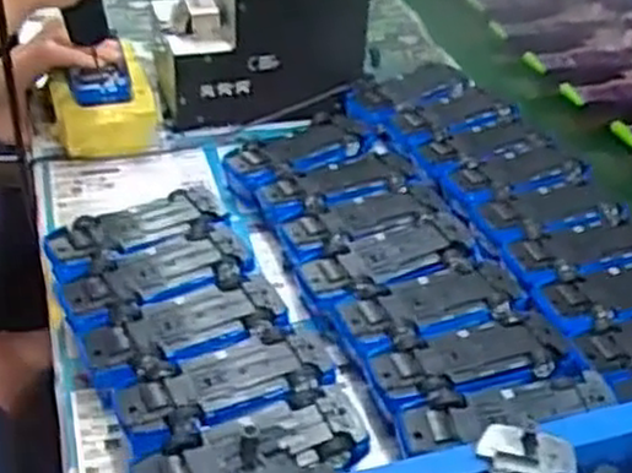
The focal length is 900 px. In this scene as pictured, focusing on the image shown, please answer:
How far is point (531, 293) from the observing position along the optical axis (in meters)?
0.62

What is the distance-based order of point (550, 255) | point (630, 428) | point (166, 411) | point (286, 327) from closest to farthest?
1. point (630, 428)
2. point (166, 411)
3. point (286, 327)
4. point (550, 255)

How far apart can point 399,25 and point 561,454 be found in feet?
2.63

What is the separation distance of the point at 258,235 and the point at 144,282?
0.13 m

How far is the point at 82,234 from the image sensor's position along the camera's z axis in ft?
2.15

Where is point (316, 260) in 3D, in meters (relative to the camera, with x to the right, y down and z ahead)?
(0.001, 0.017, 0.648)

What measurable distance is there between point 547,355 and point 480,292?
7.4cm

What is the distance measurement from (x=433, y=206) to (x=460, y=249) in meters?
0.06

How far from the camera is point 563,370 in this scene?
550mm

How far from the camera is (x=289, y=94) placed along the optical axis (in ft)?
2.80

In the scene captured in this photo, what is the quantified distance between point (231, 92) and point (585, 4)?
0.55 metres

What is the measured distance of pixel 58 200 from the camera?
0.78 metres

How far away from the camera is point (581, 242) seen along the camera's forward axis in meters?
0.68

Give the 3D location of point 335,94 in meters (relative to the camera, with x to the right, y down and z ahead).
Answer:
(0.020, -0.135, 0.858)

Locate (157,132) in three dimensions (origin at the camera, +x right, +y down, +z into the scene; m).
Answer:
(-0.140, -0.092, 0.812)

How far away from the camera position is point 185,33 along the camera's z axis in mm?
846

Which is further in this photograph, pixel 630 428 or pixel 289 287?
pixel 289 287

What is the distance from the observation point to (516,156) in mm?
773

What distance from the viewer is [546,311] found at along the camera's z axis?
1.983 feet

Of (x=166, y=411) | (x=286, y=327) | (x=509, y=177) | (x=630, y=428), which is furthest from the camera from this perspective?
(x=509, y=177)

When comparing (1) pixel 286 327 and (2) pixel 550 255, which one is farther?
(2) pixel 550 255

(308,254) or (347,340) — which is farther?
(308,254)

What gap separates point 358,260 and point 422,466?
0.25 meters
